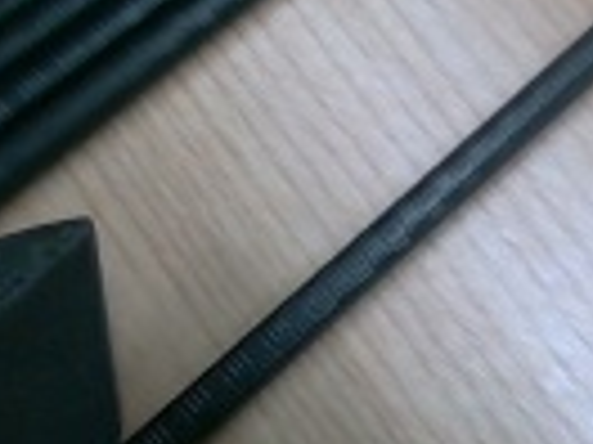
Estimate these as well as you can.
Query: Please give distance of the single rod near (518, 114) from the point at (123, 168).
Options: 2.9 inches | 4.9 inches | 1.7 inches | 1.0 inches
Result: 1.7 inches
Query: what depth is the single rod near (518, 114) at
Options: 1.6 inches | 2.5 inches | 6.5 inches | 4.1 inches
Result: 4.1 inches
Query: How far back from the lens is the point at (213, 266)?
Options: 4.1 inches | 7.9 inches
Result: 4.1 inches
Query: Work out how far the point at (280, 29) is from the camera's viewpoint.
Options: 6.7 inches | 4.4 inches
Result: 4.4 inches
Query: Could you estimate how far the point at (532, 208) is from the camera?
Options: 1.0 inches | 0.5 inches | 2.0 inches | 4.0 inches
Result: 4.0 inches
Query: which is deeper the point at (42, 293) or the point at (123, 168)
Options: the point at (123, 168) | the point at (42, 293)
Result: the point at (123, 168)
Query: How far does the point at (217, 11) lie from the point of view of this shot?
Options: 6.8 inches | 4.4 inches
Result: 4.4 inches
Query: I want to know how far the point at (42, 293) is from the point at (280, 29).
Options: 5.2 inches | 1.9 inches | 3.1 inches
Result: 1.9 inches
